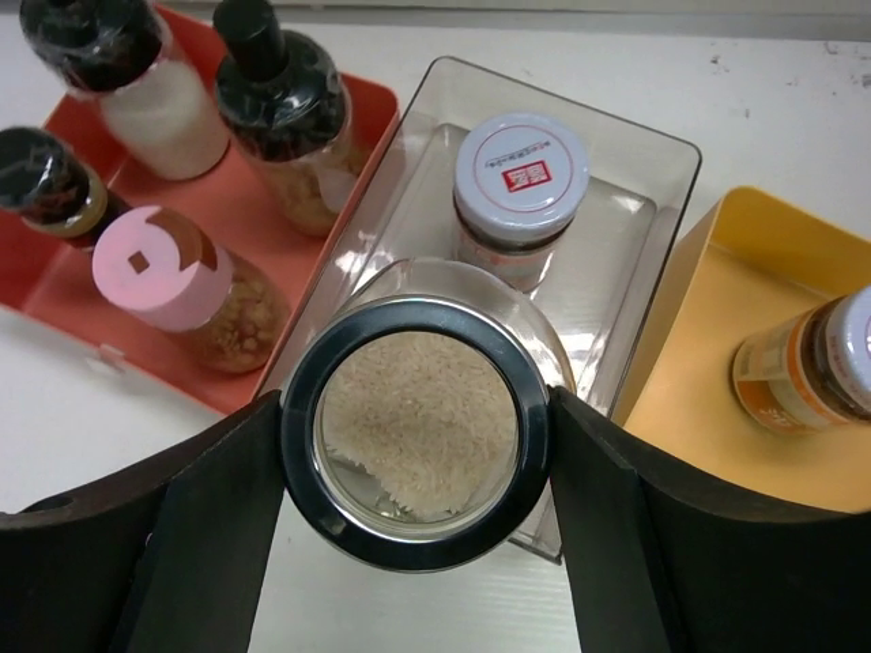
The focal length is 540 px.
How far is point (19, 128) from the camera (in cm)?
24.0
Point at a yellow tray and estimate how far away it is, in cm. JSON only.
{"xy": [694, 367], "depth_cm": 31.2}
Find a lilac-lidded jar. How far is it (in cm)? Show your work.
Pixel: (520, 170)
Edges: (456, 164), (570, 222)
Size in pixels = √((570 − 456)² + (222 − 164)²) = 128 px
Actual size ≈ 5.7 cm
Distance from the camera = focal length × actual size ÷ size in pixels = 540 × 5.7 ÷ 128 = 24.0 cm
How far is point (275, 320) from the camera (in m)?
0.303
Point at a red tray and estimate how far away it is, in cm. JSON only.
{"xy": [68, 293], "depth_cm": 33.0}
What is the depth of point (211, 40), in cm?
31.9
